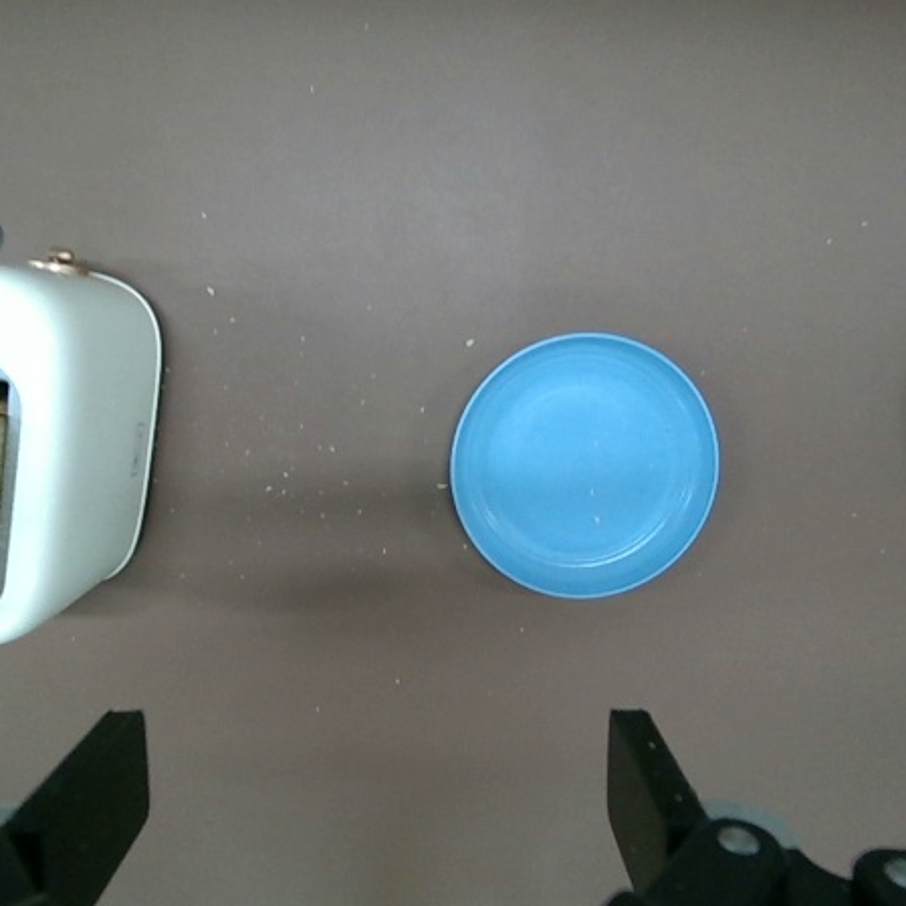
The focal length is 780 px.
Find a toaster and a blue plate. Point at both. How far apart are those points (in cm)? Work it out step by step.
Toaster: pixel (83, 442), depth ≈ 46.1 cm
Blue plate: pixel (586, 465), depth ≈ 59.4 cm
Gap across the image ≈ 32.4 cm
Depth gap = 59.4 - 46.1 = 13.3 cm
Distance = √(gap across the image² + depth gap²) = √(32.4² + 13.3²) = 35.0 cm
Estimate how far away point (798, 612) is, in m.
0.616
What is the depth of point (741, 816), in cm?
63.9
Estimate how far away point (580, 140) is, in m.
0.567
